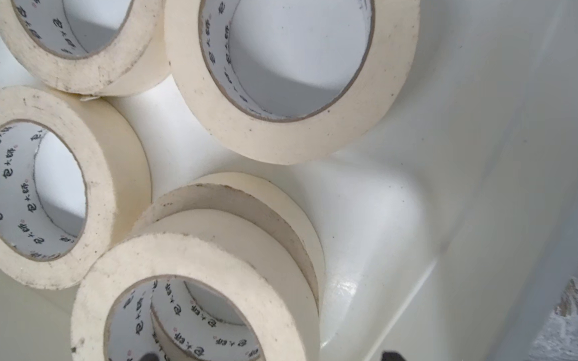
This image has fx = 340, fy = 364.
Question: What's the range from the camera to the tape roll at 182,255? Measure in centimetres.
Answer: 14.0

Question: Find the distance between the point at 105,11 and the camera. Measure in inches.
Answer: 8.0

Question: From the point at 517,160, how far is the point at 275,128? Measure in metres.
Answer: 0.096

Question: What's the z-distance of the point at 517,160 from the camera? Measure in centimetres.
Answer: 12.4

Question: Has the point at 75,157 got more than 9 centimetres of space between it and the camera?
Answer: Yes

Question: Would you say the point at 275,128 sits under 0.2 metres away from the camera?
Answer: Yes

